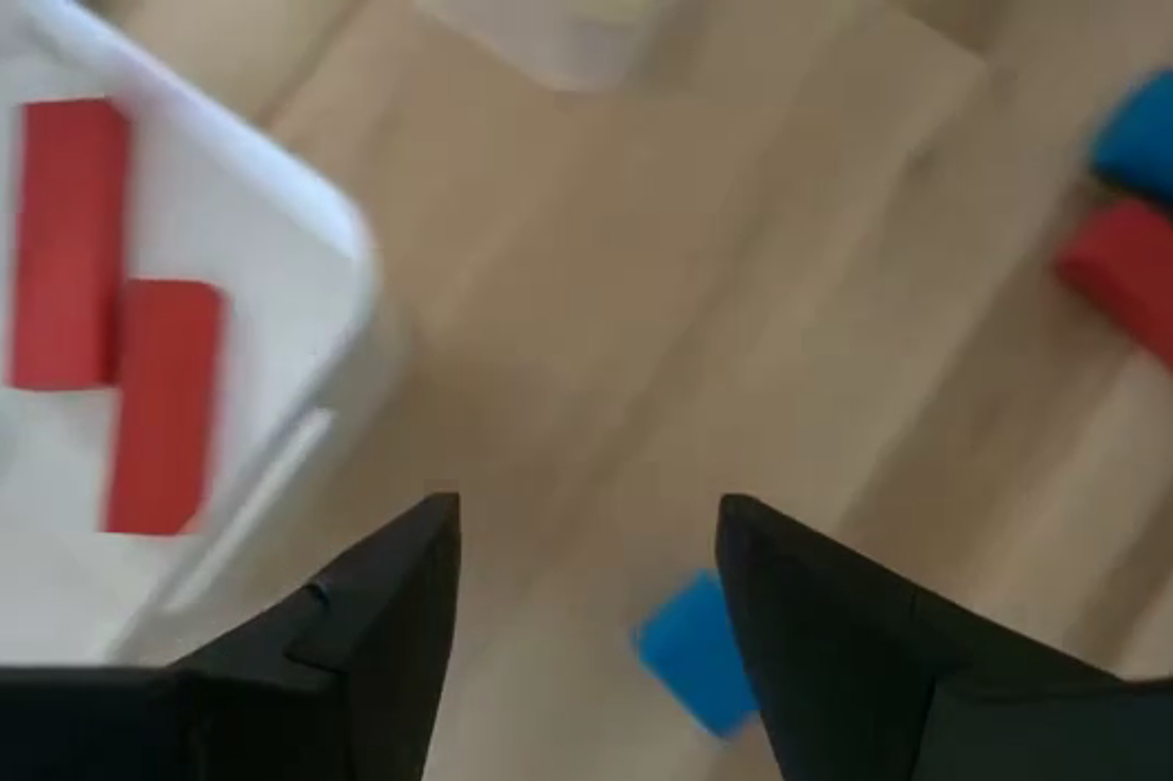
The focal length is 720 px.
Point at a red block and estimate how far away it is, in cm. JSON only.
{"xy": [69, 267], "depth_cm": 21.9}
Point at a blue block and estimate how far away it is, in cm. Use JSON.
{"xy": [686, 642], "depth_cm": 18.8}
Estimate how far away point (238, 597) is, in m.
0.222
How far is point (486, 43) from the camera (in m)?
0.240
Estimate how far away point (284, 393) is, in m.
0.228
